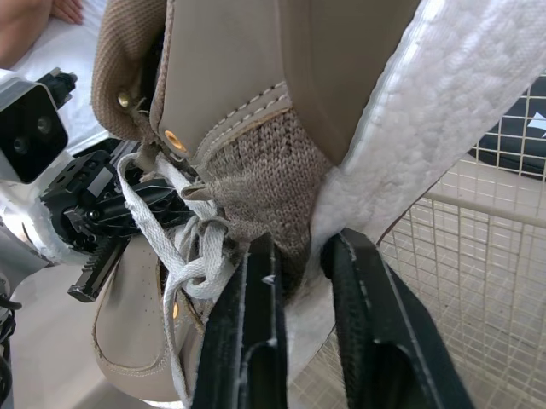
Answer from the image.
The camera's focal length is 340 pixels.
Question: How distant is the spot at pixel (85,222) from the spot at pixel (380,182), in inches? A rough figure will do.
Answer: Somewhere around 6 inches.

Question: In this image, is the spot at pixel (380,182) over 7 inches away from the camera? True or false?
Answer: false

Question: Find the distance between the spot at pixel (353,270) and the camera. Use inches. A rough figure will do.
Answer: 3 inches.

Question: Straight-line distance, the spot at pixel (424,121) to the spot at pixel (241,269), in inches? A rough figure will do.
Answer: ~2 inches

